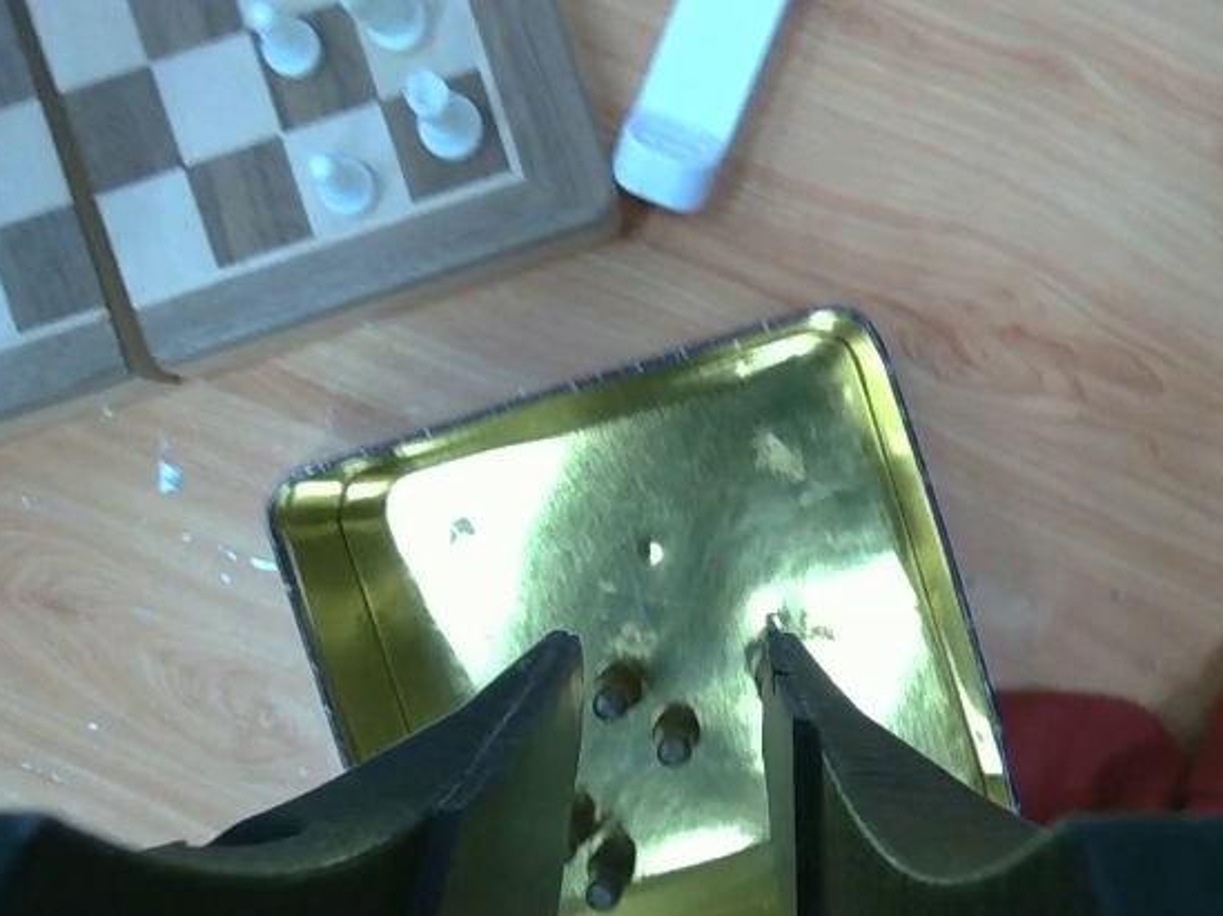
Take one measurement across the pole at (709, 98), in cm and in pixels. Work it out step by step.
True size ~ 3.1 cm
Endpoints: (646, 72), (745, 113)
Size in the image = sqrt((745 - 646)**2 + (113 - 72)**2) = 107 px
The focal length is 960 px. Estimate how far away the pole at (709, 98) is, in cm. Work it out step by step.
Distance from the camera = focal length * true size / size in the image = 960 * 3.1 / 107 = 27.8 cm
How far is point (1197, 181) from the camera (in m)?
0.295
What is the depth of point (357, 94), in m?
0.272
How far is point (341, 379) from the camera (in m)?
0.303
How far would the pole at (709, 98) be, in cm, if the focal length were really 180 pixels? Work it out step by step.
Distance from the camera = focal length * true size / size in the image = 180 * 3.1 / 107 = 5.2 cm
